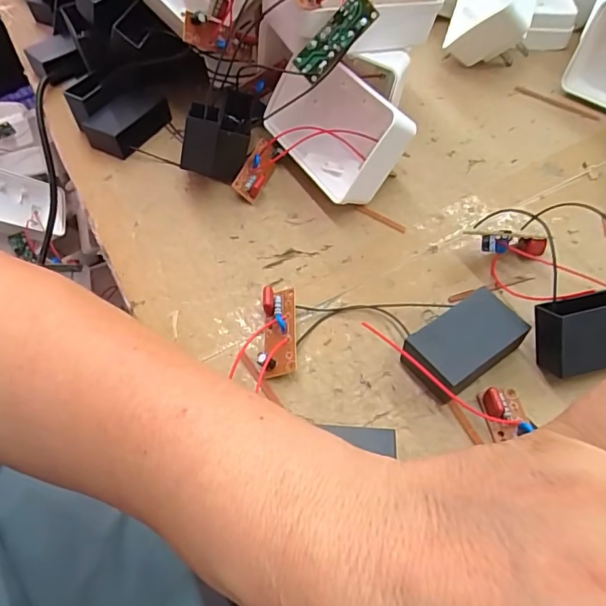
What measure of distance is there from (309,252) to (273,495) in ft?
0.506

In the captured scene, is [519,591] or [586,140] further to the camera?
[586,140]

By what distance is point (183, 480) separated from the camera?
0.134 meters

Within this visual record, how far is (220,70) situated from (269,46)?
44 mm

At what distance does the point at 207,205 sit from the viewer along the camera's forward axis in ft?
0.929

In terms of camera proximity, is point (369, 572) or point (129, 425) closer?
point (369, 572)

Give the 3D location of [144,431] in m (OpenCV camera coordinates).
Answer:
(-0.048, 0.038, 0.146)

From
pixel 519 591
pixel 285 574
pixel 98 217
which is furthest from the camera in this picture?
pixel 98 217

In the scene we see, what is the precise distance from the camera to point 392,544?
0.373 ft

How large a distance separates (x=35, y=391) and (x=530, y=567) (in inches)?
5.97

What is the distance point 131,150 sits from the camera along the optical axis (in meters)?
0.304

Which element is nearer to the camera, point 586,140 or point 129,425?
point 129,425

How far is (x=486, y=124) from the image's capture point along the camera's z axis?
0.318 meters

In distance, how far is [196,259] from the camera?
258mm

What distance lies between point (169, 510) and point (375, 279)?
15.4cm

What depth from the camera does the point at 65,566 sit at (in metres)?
0.336

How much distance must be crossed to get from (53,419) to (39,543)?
243mm

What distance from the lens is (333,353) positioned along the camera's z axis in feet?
0.741

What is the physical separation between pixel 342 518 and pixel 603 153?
0.288 m

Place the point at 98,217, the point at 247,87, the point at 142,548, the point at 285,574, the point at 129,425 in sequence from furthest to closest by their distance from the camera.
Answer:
the point at 142,548 > the point at 247,87 > the point at 98,217 > the point at 129,425 > the point at 285,574

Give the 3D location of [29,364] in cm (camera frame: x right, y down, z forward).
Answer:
(-9.3, 2.1, 16.5)

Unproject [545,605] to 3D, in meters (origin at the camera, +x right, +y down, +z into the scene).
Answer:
(0.046, 0.057, 0.092)

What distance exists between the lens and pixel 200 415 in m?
0.146
